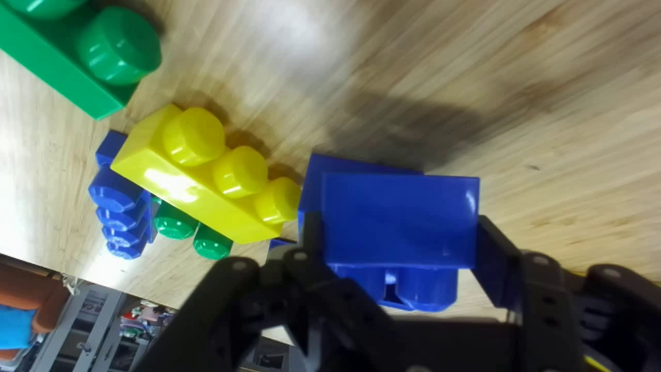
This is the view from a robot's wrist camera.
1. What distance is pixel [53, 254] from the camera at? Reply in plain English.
About 481 millimeters from the camera.
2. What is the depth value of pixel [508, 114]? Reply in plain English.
Roughly 167 millimeters from the viewpoint.
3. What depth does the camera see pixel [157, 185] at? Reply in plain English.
The depth is 210 millimeters.
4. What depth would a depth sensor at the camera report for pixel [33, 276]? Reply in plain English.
Estimated at 3754 millimeters.
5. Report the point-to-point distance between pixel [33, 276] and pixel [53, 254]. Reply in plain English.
Estimated: 4250 millimeters.
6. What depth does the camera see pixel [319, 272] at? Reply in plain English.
Roughly 112 millimeters.
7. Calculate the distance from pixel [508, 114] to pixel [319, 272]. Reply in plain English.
Looks like 114 millimeters.
